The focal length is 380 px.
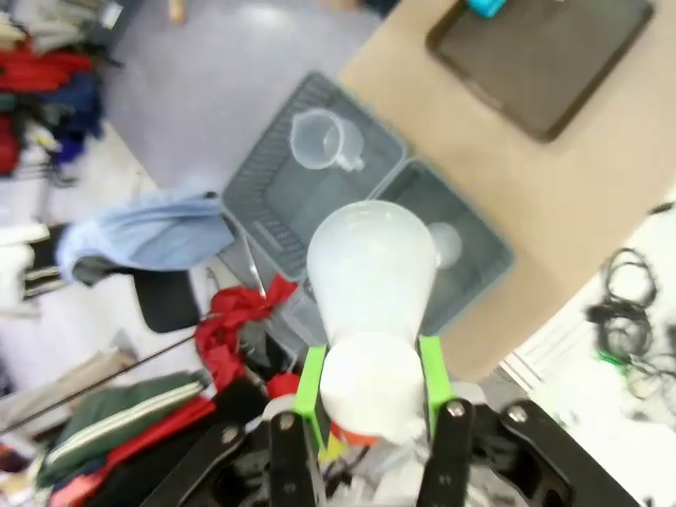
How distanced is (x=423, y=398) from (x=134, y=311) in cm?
284.2

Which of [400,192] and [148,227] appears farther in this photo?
[148,227]

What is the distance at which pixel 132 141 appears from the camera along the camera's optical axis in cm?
220.0

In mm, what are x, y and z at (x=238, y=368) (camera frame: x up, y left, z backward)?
(-533, 506, -1788)

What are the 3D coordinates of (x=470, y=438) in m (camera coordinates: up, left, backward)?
(-0.047, -0.034, -0.089)

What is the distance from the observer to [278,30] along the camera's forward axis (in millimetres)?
1666

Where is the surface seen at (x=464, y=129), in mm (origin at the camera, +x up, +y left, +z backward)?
(229, -217, -626)

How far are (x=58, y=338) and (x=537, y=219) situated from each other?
14.055 ft

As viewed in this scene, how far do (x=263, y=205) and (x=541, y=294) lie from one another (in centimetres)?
57.2

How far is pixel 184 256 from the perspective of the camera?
5.254ft

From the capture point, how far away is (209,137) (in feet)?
6.366

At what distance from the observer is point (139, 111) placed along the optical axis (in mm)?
2129

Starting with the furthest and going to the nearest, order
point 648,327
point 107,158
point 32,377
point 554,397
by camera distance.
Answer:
point 32,377
point 107,158
point 554,397
point 648,327

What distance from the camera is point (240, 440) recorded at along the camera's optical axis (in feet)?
0.319

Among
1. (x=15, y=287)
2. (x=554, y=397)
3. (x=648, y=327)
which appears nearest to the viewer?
(x=648, y=327)

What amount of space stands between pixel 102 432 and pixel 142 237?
30.27 inches

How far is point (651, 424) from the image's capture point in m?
0.674

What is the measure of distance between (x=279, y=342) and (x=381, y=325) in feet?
5.694

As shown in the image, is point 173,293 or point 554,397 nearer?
point 554,397

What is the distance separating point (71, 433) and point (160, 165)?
65.84 inches

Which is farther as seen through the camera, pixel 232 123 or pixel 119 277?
pixel 119 277

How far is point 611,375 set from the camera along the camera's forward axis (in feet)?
2.153

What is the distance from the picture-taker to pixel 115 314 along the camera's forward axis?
261.2 centimetres
